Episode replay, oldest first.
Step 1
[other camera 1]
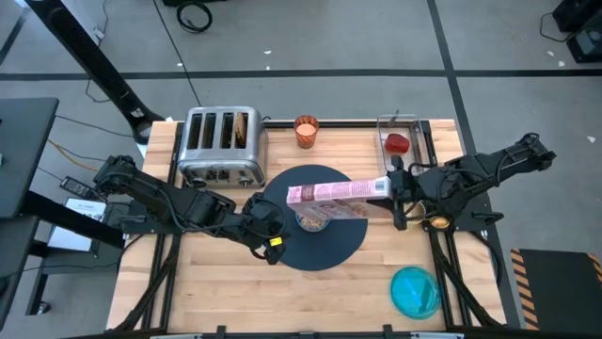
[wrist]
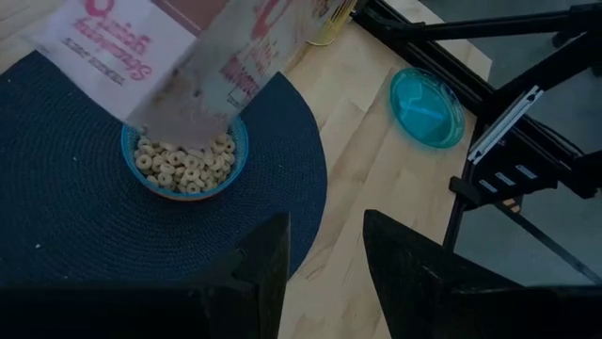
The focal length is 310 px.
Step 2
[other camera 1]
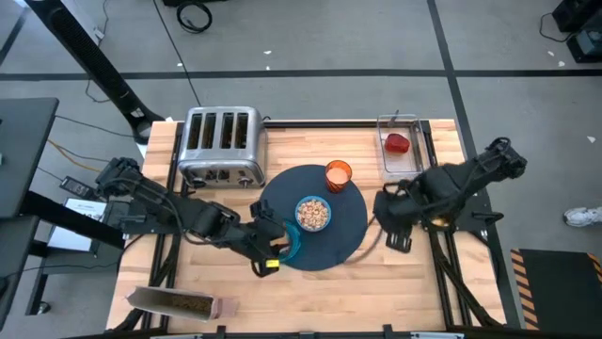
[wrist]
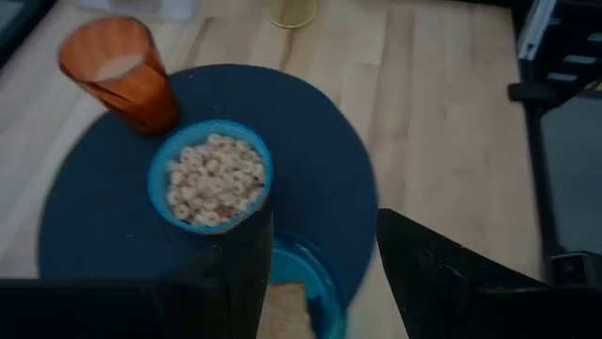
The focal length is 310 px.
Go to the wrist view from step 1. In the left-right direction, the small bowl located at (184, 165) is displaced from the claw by 12.7 cm left.
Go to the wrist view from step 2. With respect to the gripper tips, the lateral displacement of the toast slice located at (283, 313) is 2.9 cm left.
